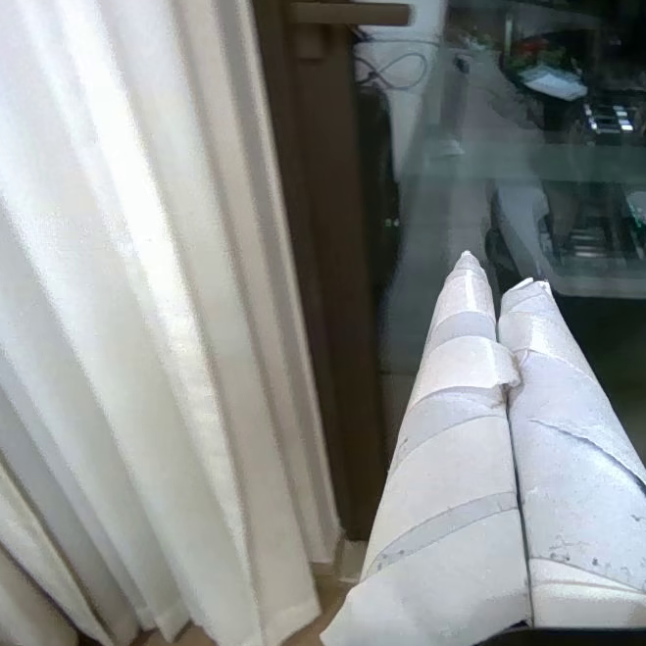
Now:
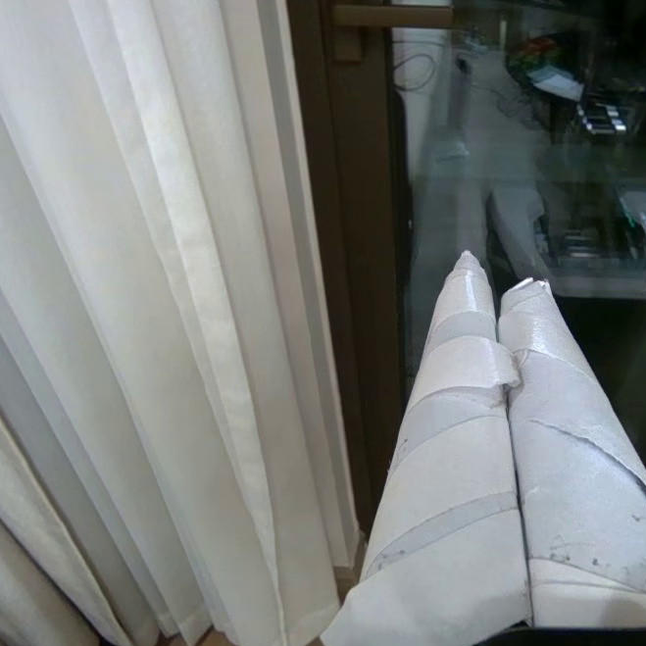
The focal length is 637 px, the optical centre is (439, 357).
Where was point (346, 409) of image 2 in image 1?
[330, 406]
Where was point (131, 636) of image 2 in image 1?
[109, 630]
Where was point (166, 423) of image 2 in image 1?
[135, 421]
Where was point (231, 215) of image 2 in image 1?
[199, 210]
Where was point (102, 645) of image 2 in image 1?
[80, 638]
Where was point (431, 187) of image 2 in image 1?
[423, 186]
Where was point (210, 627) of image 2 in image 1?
[188, 622]
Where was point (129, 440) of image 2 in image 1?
[100, 436]
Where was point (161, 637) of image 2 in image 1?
[140, 631]
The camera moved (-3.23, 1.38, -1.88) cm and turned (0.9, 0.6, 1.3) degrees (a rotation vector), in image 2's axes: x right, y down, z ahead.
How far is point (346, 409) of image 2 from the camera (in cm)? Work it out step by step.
Match in image 1: (330, 406)
Lens distortion: small
Corrected for the turn = (330, 406) rotated by (-0.9, -0.6, -1.3) degrees = (324, 419)
Disparity in x = 324 - 346 = -22 px
Pixels from centre = 324 - 439 = -115 px
Depth = (focal length × move right - pixels from centre × move ahead) / disparity = (637 × (-3.23) - (-115) × (-1.88)) / (-22) = (-2057.51 - 216.2) / (-22) = -2273.71 / (-22) = 103.4 cm
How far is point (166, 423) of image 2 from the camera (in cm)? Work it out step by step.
Match in image 1: (135, 421)
Lens distortion: small
Corrected for the turn = (135, 421) rotated by (-0.9, -0.6, -1.3) degrees = (128, 438)
Disparity in x = 128 - 166 = -38 px
Pixels from centre = 128 - 439 = -311 px
Depth = (focal length × move right - pixels from centre × move ahead) / disparity = (637 × (-3.23) - (-311) × (-1.88)) / (-38) = (-2057.51 - 584.68) / (-38) = -2642.19 / (-38) = 69.5 cm
